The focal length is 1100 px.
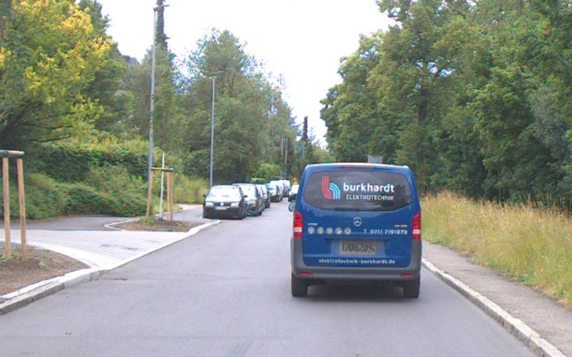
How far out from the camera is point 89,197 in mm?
41967

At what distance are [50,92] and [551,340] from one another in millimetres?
25940

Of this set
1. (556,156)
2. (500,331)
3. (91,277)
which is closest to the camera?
(500,331)

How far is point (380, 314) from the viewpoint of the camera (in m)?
14.9

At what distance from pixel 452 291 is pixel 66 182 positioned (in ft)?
94.0

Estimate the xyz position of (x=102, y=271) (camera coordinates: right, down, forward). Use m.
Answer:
(-3.49, 1.70, 21.72)

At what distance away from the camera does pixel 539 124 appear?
45057mm

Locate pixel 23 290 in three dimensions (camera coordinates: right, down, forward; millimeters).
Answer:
(-4000, 1641, 17542)

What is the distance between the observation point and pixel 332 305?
52.8 ft

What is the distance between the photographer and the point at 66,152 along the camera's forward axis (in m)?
44.3

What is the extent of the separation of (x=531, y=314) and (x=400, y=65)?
5386cm

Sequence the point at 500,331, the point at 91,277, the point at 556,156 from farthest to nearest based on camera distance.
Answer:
the point at 556,156 → the point at 91,277 → the point at 500,331

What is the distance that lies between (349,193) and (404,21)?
52958mm

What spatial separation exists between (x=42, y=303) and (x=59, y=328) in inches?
80.0

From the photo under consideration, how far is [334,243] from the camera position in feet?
48.4

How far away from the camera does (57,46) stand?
3608cm

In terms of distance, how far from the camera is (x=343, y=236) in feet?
48.4

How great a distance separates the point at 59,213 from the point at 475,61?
124 ft

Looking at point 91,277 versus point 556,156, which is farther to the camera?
point 556,156

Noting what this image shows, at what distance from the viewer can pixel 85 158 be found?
44.9 metres

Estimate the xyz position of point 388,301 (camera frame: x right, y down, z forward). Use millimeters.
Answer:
(1542, 1779, 16612)
